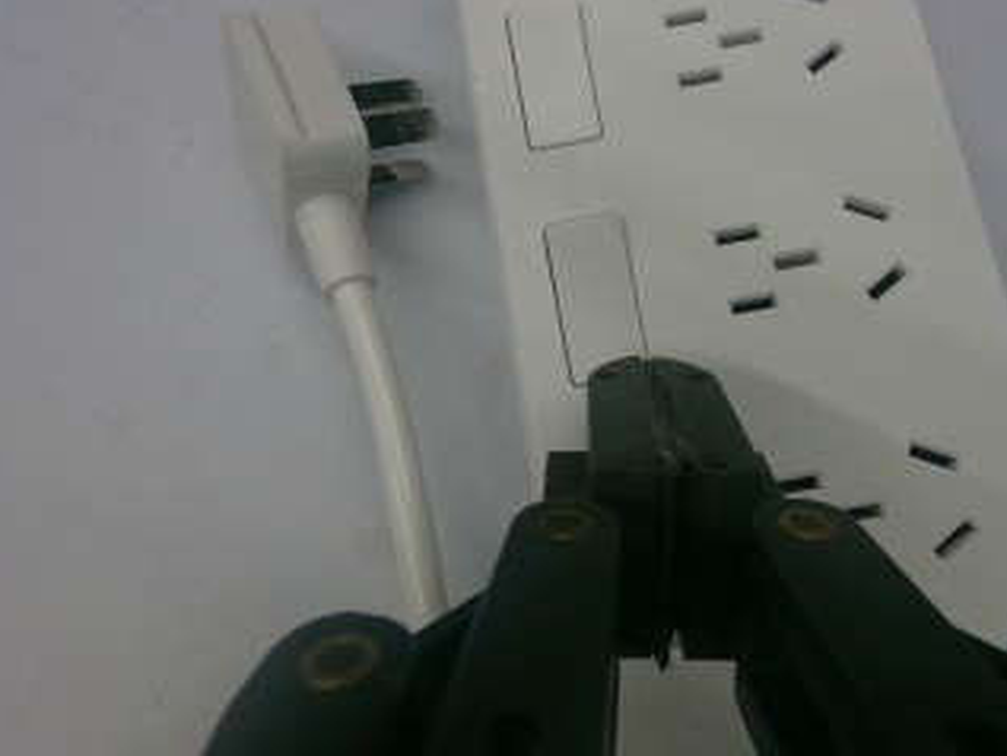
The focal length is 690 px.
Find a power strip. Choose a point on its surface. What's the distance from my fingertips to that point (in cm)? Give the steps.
Where the fingertips would meet: pixel (641, 414), depth: about 11.2 cm
Power strip: pixel (738, 227), depth: about 12.2 cm
Ahead = object depth - fingertip depth = 12.2 - 11.2 = 1.0 cm
Right of the fingertips: about 1.8 cm
Down from the fingertips: about -3.3 cm
Distance = sqrt(ahead^2 + right^2 + down^2) = sqrt(1.0^2 + 1.8^2 + (-3.3)^2) = 3.9 cm
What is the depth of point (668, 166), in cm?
12.5
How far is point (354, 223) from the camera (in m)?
0.128
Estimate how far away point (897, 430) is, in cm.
11.4
